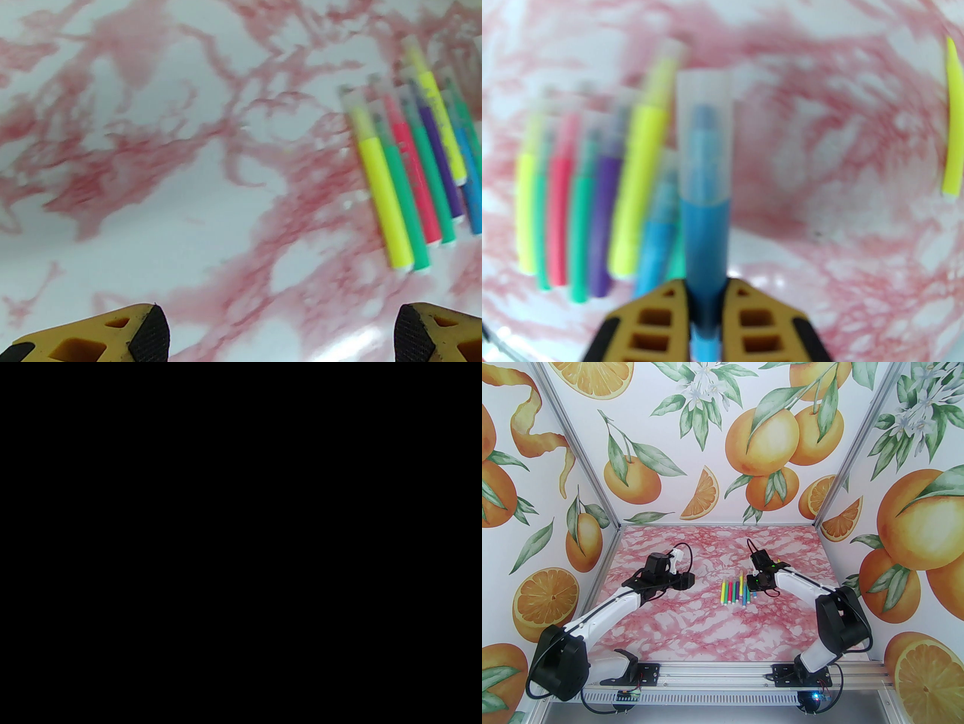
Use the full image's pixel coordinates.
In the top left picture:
Query: In the approach direction, what's the distance between the fingertips and the pens at (425, 162) (cm)? A rough figure will do. Reply in plain English.
Result: Along the tool axis, the pens at (425, 162) sits beyond the tool tip by 18 centimetres.
Query: What lateral correction lines the TCP up with the pens at (425, 162) (cm)? A rough figure will do. Reply in plain English.
Result: The lateral shift required before the jaws line up with the pens at (425, 162) is 12 centimetres to the right.
